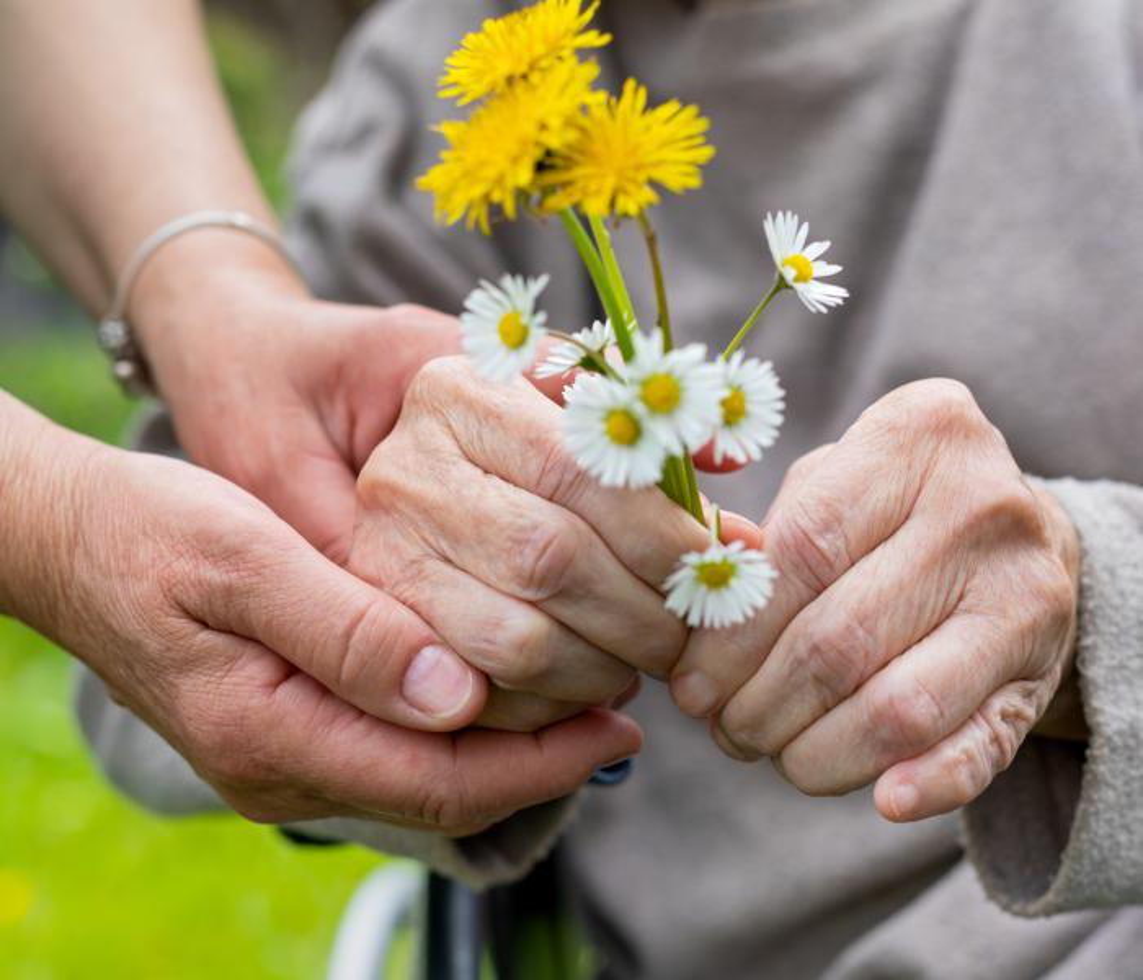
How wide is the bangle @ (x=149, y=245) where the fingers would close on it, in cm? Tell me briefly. The bangle @ (x=149, y=245): about 5.5 cm.
